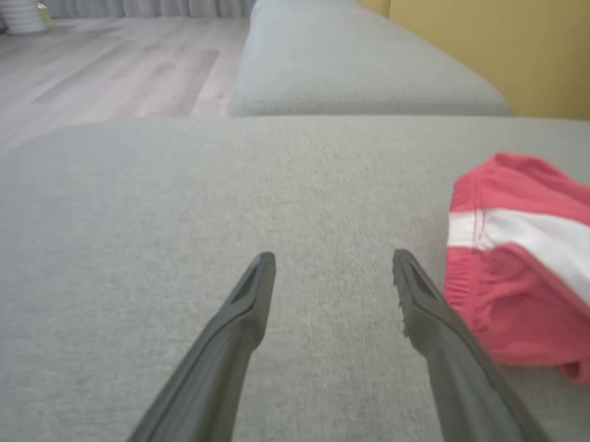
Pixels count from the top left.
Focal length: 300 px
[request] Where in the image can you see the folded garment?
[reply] (522, 318)
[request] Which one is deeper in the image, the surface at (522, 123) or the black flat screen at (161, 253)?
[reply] Not in the image.
